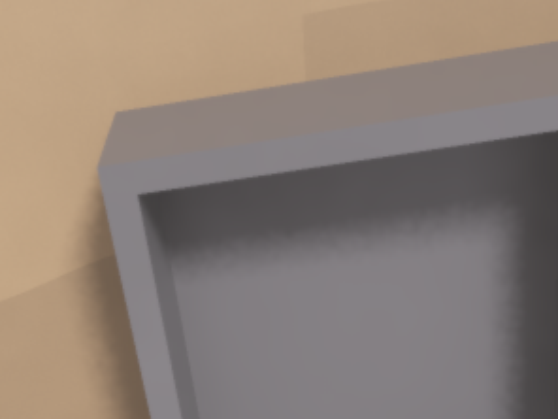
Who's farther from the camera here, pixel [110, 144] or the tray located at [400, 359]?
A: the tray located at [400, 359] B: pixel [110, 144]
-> A: the tray located at [400, 359]
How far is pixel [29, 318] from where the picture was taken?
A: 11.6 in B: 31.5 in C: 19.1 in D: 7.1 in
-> D: 7.1 in
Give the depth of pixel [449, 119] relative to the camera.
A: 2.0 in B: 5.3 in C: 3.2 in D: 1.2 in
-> B: 5.3 in
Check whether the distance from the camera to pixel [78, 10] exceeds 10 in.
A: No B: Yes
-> A: No
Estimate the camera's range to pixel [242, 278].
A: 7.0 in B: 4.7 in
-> A: 7.0 in
